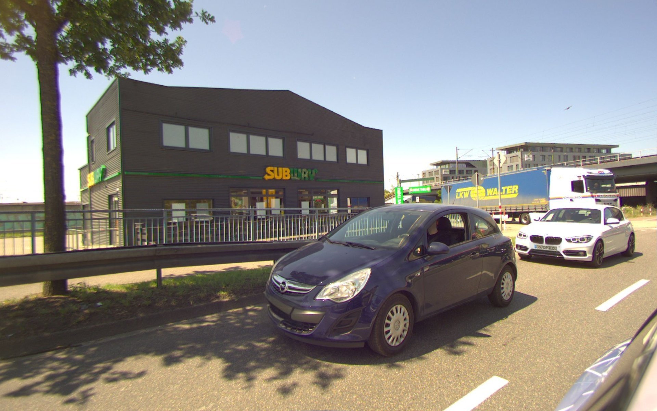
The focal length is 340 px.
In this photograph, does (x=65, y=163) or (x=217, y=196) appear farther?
(x=217, y=196)

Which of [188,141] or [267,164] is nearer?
[188,141]

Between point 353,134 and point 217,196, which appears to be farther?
point 353,134

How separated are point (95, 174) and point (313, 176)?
11.6 metres

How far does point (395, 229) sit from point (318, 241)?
1770 millimetres

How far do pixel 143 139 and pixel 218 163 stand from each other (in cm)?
347

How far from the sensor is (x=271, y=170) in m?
19.2

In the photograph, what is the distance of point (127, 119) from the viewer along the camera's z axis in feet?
47.2

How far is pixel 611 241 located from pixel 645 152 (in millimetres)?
47543

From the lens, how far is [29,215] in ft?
164

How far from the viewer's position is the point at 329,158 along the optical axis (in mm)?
22508

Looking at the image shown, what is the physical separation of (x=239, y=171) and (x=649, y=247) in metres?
16.6

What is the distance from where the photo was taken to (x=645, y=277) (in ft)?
21.6

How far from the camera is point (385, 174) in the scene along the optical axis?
26.2 m

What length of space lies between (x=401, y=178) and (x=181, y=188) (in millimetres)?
13265

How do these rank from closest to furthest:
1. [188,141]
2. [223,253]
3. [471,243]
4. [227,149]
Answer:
[471,243] < [223,253] < [188,141] < [227,149]

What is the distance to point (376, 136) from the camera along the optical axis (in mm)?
25923

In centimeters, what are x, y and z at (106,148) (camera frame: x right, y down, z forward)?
(-1024, -240, 1601)

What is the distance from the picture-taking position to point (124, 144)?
563 inches

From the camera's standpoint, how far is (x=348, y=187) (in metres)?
23.5

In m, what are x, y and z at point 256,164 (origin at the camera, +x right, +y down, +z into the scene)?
(-3.68, -1.92, 18.54)

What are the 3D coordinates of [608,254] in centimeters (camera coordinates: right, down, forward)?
(687, 123, 821)

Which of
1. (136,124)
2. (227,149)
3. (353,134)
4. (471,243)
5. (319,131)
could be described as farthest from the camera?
(353,134)
